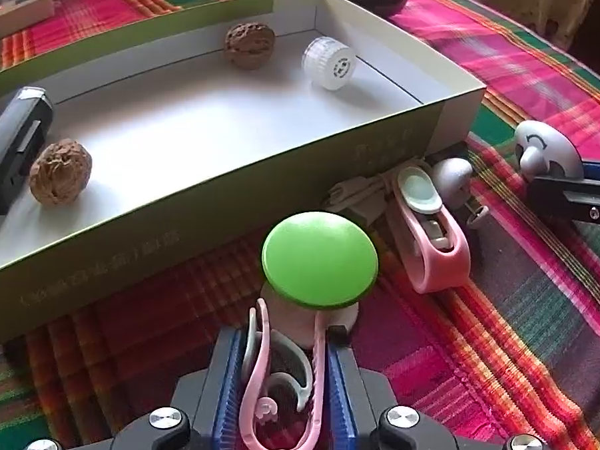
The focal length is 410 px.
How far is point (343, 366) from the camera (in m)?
0.098
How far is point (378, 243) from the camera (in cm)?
15.7
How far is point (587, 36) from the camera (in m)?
0.632
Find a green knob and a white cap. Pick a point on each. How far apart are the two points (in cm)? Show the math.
Green knob: pixel (320, 260), depth ≈ 11.5 cm
White cap: pixel (327, 62), depth ≈ 20.5 cm
Gap in the image plane ≈ 10.0 cm
Depth gap = 20.5 − 11.5 = 9.0 cm
Total distance = √(gap in the image plane² + depth gap²) = √(10.0² + 9.0²) = 13.5 cm
